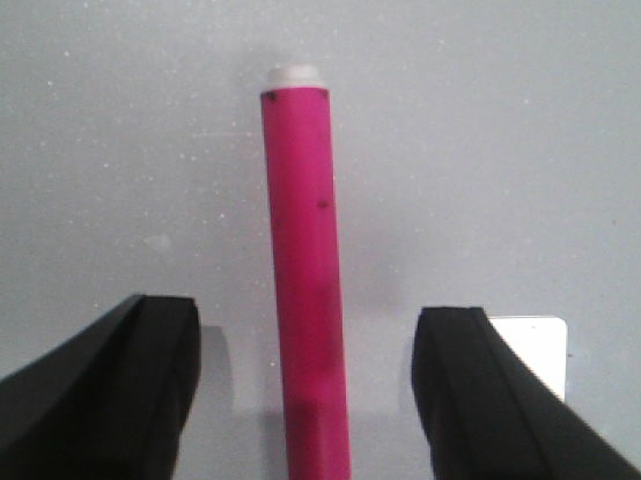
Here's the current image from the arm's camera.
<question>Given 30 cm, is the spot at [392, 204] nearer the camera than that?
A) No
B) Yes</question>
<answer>B)</answer>
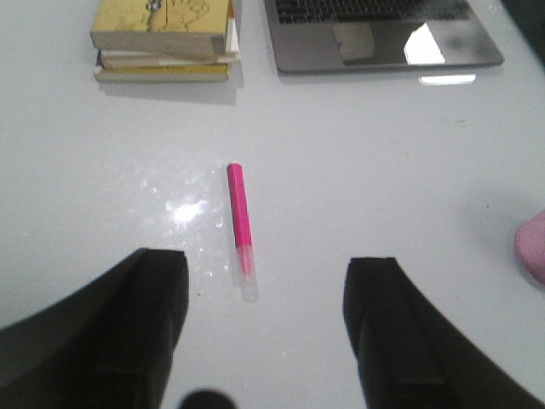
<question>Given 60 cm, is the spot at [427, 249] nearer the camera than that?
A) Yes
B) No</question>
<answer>A)</answer>
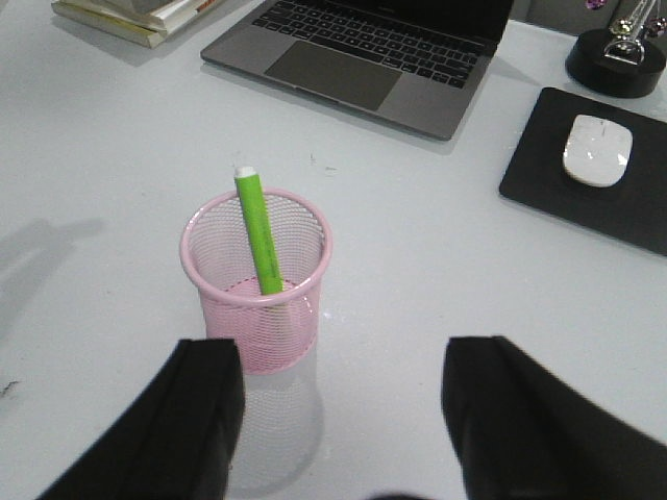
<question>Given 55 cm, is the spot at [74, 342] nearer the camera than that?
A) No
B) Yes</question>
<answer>B)</answer>
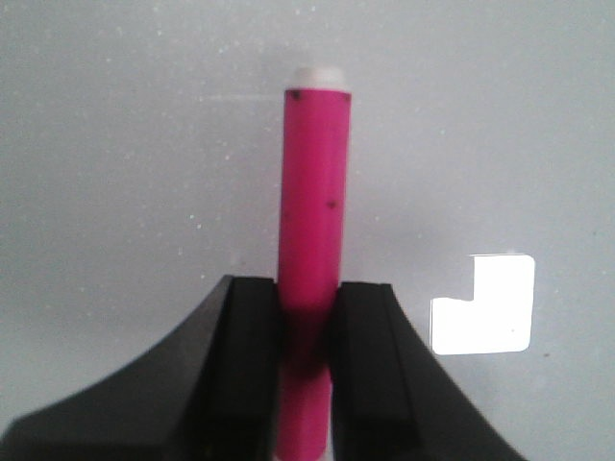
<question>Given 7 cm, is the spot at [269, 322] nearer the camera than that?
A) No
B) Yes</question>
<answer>A)</answer>
